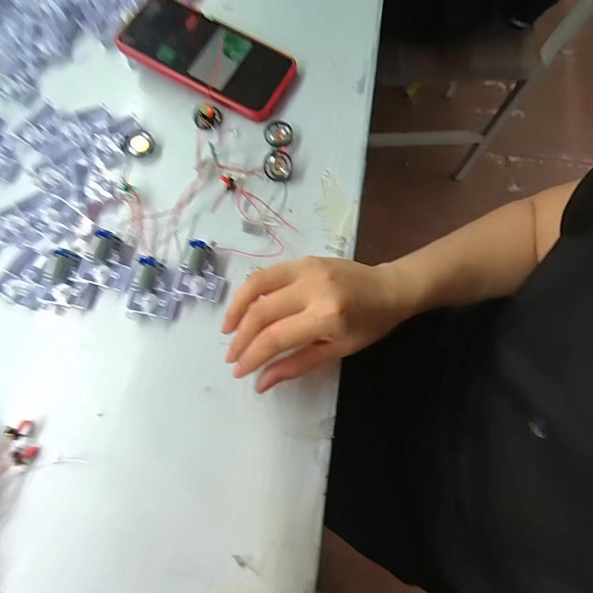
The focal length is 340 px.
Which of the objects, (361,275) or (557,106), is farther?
(557,106)

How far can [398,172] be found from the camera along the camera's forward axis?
43.47 inches

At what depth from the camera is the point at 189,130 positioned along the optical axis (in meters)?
0.324

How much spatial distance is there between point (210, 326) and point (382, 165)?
97.9 centimetres

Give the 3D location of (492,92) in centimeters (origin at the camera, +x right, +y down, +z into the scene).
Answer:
(61.8, -64.2, 105.4)

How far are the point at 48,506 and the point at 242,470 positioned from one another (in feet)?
0.466

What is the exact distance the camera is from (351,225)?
11.61 inches

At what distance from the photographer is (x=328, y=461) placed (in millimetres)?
249

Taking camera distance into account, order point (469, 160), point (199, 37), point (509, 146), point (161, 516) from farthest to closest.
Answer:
point (509, 146)
point (469, 160)
point (199, 37)
point (161, 516)

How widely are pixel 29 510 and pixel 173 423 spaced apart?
11.7 centimetres

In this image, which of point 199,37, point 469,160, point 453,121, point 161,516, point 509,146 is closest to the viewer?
point 161,516

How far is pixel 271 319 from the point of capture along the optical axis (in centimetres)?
21.7

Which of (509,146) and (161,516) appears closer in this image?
(161,516)

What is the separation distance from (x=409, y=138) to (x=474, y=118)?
17.19 inches

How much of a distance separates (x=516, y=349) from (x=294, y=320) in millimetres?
159

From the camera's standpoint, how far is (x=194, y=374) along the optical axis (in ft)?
0.879

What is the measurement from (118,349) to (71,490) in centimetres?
10.5

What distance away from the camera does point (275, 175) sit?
30.4cm

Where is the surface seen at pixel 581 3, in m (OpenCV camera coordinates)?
(0.512, -0.527, 0.602)

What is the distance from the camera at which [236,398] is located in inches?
10.29

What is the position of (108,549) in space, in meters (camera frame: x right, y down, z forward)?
(-0.130, 0.175, 0.232)

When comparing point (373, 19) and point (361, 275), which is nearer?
point (361, 275)

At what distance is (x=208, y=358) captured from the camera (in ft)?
0.893
